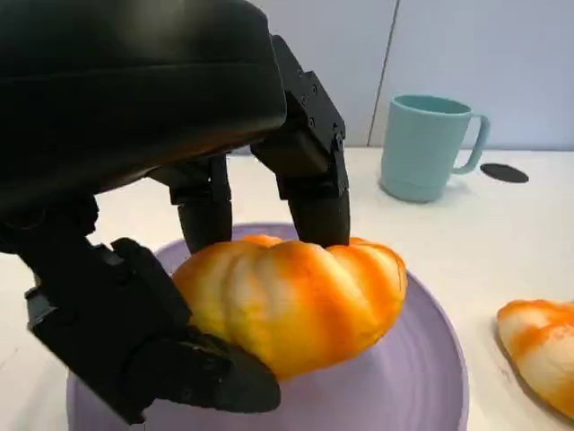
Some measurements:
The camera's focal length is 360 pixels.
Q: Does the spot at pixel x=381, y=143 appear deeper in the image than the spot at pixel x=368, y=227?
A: yes
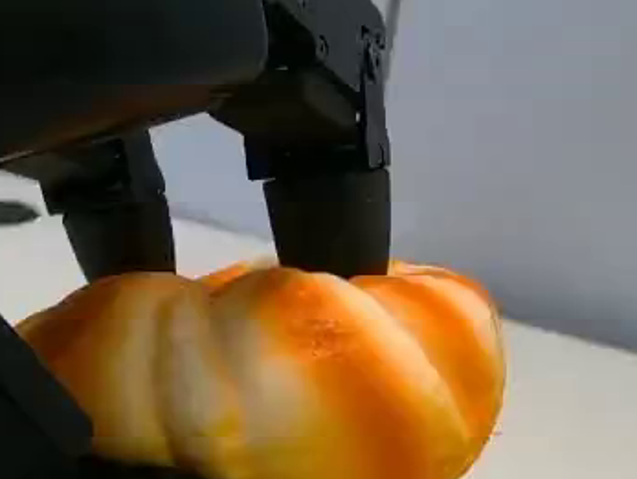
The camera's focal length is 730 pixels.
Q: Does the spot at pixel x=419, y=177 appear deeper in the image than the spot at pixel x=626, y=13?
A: yes
